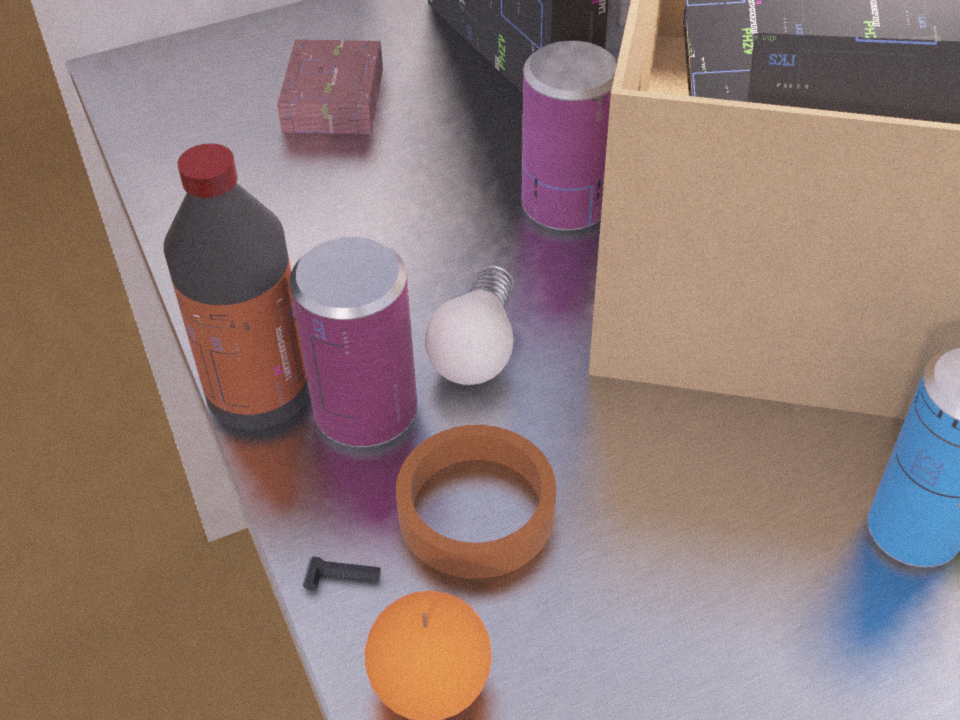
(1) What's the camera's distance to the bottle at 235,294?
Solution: I'd say 26.5 inches.
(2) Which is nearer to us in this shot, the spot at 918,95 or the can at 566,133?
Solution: The spot at 918,95 is in front.
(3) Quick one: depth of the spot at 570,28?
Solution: I'd say 36.2 inches.
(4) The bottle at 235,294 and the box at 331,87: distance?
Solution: ~13.2 inches
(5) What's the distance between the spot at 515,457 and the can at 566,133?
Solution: Roughly 9.1 inches.
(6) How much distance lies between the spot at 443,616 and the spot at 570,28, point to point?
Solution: 19.8 inches
